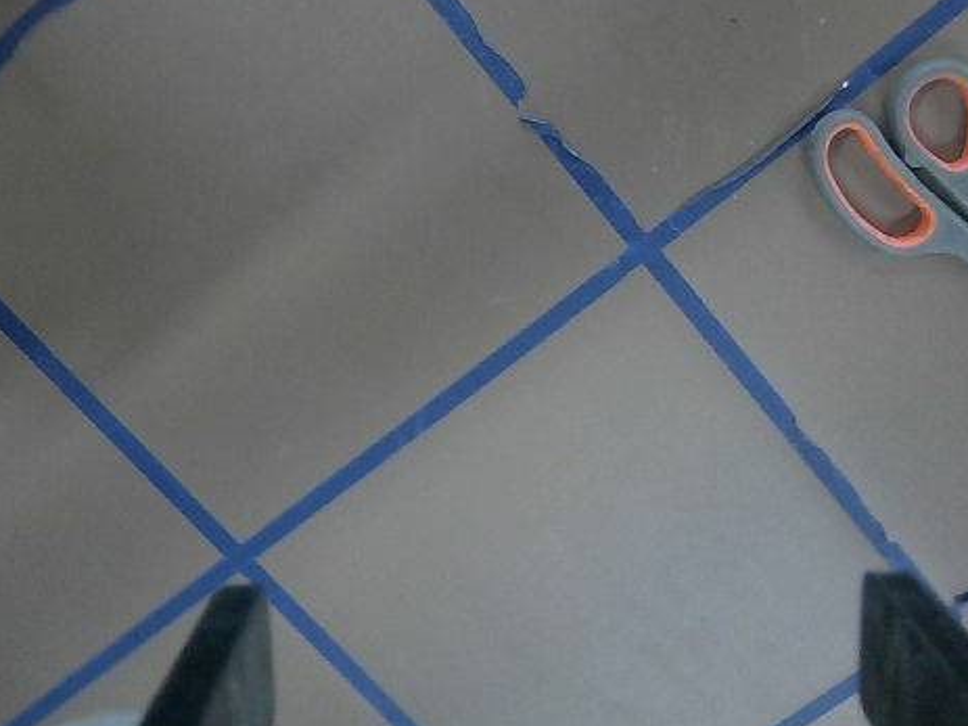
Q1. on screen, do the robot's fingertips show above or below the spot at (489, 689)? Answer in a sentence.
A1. The robot's fingertips appear above the spot at (489, 689) in the image.

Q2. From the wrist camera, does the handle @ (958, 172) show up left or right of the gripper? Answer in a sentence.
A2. Relative to my fingers, the handle @ (958, 172) is on my right.

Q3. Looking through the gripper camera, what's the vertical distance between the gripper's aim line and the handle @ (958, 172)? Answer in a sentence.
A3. The up/down offset of the handle @ (958, 172) from the tool axis, in the tool frame, is 0.063 meters up.

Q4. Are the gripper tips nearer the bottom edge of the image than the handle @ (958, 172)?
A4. Yes.

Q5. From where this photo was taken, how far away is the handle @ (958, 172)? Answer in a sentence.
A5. The camera is separated from the handle @ (958, 172) by 0.408 meters.

